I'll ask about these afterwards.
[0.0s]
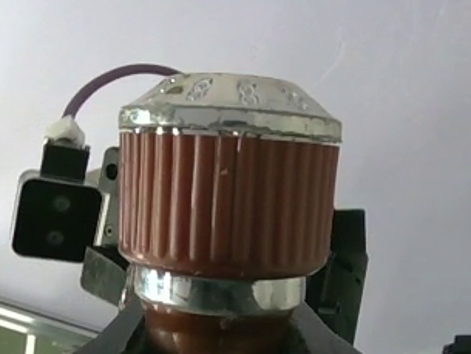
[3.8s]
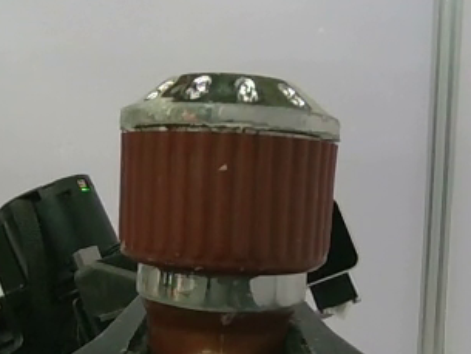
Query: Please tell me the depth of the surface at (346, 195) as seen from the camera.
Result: That's 91.9 centimeters.
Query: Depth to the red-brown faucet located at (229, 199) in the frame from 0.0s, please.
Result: It's about 9.3 centimeters away.
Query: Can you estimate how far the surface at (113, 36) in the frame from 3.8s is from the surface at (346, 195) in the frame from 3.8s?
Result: Roughly 40.8 centimeters.
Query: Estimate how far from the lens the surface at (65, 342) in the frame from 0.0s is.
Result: Its depth is about 85.2 centimeters.
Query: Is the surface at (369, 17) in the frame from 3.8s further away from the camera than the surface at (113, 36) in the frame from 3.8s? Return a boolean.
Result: true
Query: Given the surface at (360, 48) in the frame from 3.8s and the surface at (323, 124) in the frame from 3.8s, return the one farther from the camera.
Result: The surface at (360, 48) in the frame from 3.8s is the more distant one.
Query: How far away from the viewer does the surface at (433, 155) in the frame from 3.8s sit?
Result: Maybe 96.6 centimeters.
